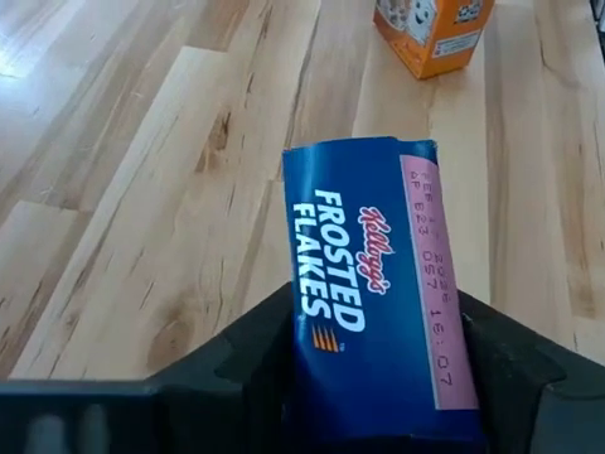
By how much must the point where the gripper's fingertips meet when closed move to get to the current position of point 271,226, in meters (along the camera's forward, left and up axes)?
(0.124, 0.036, 0.020)

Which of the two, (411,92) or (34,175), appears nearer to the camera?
(34,175)

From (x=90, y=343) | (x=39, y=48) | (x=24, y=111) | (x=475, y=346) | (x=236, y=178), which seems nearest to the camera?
(x=475, y=346)

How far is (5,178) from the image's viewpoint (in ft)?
0.81

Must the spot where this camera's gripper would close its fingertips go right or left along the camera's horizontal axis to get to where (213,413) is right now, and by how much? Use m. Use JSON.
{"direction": "left", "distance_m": 0.029}

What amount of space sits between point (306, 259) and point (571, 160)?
25.3cm

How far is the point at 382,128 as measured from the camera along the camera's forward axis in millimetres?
268

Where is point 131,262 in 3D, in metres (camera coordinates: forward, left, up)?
(0.222, 0.090, -0.019)

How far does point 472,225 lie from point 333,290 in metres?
0.18

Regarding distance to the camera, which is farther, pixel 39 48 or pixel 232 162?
pixel 39 48

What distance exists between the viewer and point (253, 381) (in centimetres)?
6.2

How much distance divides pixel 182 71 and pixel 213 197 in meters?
0.11

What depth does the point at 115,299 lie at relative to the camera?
0.698 feet

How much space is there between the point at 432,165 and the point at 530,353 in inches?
1.79

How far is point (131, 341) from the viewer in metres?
0.20

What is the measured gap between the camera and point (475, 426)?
7.0 centimetres

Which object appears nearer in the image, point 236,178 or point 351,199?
point 351,199

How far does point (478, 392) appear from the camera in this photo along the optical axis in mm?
73

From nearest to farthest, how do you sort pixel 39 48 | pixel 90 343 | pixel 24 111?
1. pixel 90 343
2. pixel 24 111
3. pixel 39 48

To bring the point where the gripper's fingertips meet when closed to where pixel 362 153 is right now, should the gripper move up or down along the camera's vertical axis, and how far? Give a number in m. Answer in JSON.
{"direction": "up", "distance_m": 0.036}

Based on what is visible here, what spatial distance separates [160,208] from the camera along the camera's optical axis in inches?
9.38

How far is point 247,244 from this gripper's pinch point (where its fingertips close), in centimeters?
12.9

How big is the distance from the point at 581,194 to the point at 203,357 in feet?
0.87

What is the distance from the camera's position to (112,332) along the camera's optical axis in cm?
20.5

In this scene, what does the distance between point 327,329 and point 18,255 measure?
21.3 centimetres

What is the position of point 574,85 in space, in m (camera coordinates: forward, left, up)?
(0.291, -0.205, 0.107)

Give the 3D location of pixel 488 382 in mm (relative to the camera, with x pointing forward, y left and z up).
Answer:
(70, -33, -28)
